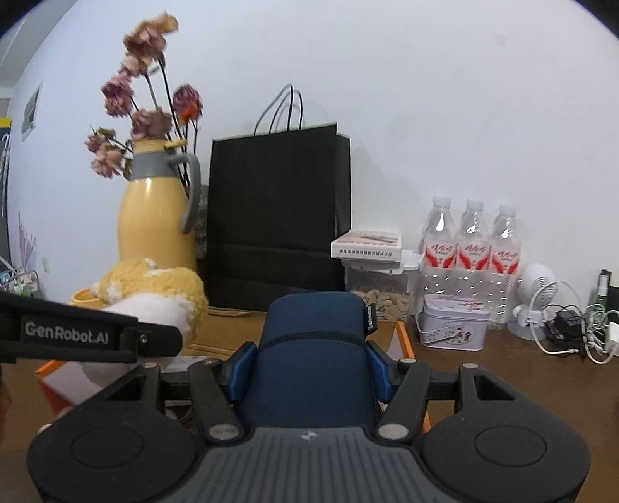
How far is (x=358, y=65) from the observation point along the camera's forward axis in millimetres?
437

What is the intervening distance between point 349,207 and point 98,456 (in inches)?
19.50

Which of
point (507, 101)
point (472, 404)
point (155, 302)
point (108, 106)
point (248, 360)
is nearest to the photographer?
point (472, 404)

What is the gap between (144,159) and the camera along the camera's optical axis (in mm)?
370

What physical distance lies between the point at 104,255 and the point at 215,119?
2.066 feet

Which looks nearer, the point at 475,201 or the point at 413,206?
the point at 475,201

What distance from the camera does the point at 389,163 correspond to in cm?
47.7

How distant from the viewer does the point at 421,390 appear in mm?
75

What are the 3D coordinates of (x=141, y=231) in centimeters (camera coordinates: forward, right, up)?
(37.5, -25.4, 7.1)

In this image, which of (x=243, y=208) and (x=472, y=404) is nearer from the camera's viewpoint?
(x=472, y=404)

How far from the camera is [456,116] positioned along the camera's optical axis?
410mm

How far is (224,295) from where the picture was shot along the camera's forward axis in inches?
20.56

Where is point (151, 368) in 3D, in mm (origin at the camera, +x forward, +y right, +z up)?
(83, -53, -30)

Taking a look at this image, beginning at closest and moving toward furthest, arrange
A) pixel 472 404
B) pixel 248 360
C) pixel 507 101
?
pixel 472 404 < pixel 248 360 < pixel 507 101

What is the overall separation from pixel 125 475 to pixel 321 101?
1.935ft

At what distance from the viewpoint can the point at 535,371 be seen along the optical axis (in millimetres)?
301

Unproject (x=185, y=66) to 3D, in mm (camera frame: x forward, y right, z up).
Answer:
(540, -322, 549)

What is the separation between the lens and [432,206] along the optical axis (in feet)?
1.488

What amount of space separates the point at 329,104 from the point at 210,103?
287 millimetres

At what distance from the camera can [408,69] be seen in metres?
0.411

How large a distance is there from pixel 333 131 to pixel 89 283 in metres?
1.063

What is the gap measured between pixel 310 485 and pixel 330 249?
1.308ft
